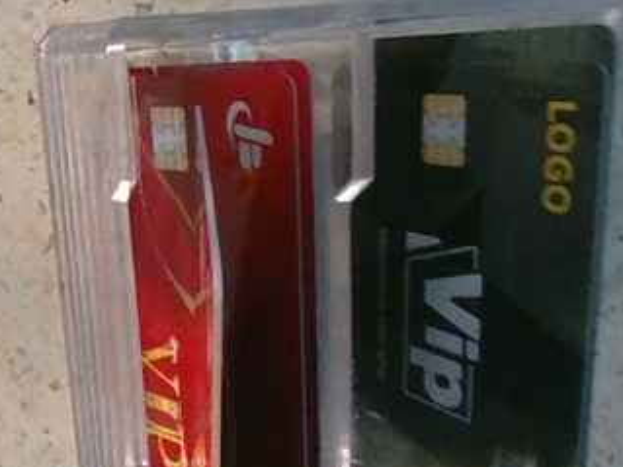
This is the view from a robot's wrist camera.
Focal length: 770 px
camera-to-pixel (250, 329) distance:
96 millimeters
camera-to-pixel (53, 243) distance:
158 millimeters
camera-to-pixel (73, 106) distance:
151 millimeters
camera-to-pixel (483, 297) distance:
122 millimeters
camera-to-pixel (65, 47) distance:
149 millimeters
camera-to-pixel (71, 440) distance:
169 millimeters
